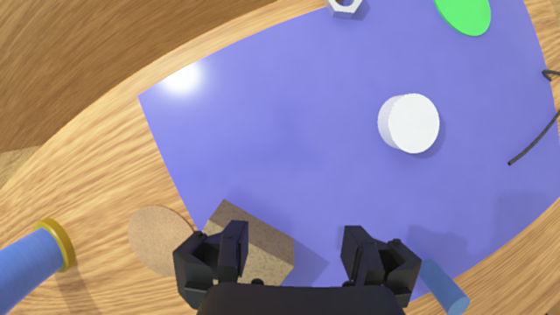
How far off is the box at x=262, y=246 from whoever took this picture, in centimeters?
21.9 centimeters
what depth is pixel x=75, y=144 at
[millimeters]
262 millimeters
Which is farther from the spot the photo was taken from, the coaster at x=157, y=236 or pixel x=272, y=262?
the coaster at x=157, y=236
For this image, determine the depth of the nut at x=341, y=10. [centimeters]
21.4 centimeters
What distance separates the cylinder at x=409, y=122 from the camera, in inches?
8.5 inches
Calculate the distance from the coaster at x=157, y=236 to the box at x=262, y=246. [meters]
0.141 meters
